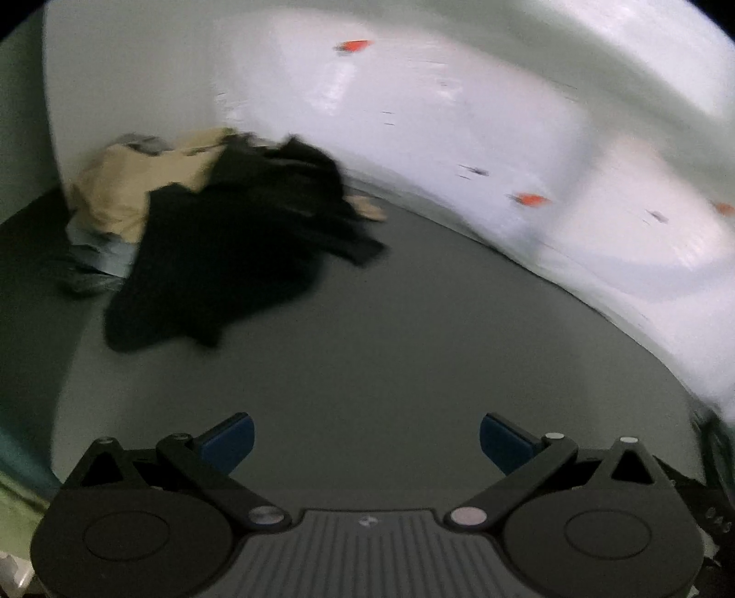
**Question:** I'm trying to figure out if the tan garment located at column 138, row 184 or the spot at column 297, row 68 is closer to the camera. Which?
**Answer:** The tan garment located at column 138, row 184.

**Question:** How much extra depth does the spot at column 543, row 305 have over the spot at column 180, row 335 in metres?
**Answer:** Approx. 0.229 m.

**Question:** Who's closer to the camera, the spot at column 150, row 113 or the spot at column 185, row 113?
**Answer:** The spot at column 150, row 113.

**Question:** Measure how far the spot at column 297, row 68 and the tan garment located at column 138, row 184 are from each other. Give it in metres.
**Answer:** Approx. 0.438 m.

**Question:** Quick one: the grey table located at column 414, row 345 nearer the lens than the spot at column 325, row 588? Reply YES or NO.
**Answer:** NO.

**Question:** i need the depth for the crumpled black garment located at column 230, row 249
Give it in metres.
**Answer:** Approx. 0.407 m.

